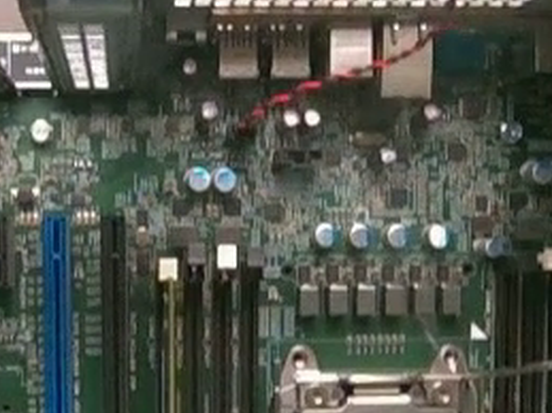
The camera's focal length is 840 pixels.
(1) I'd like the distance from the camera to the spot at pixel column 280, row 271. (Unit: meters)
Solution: Around 0.312m.
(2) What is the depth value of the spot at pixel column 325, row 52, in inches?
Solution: About 11.6in from the camera.
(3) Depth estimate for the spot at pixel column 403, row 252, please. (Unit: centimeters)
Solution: 32.0cm or so.
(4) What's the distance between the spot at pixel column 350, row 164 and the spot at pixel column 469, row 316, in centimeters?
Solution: roughly 7.2cm
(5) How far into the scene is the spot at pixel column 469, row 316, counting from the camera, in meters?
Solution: It's about 0.324m away.
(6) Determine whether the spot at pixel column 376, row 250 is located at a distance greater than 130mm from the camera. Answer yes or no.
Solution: yes
